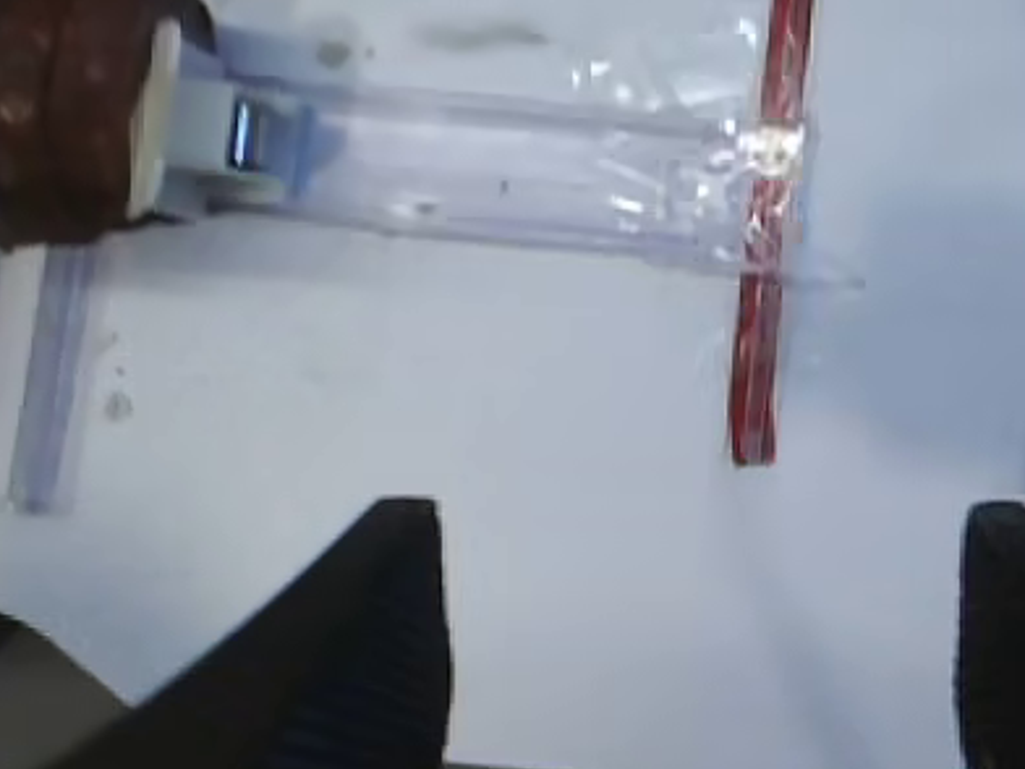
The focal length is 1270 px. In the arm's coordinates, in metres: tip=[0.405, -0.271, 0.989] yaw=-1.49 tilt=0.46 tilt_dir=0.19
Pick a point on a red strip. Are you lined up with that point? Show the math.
Red strip: at (754, 391)
Spot straight below the gripper: (736, 444)
Gap right in the image ≈ 0.004 m
Gap up in the image ≈ 0.013 m
Image right, in the arm's axes = (cos(yaw), sin(yaw)) = (cos(-1.49), sin(-1.49)) = (0.081, -0.997)
Image up, in the arm's axes = (-sin(yaw), cos(yaw)) = (0.997, 0.081)
Move = gap right * image right + gap up * image up = 0.004 * (0.081, -0.997) + 0.013 * (0.997, 0.081) = (0.013, -0.003) m
New position = tip + move = (0.405, -0.271) + (0.013, -0.003) = (0.418, -0.274) m
Length of the move = sqrt(0.013^2 + (-0.003)^2) = 0.013 m
Lined up (within 0.02 m)? 0.013 < 0.02, so yes
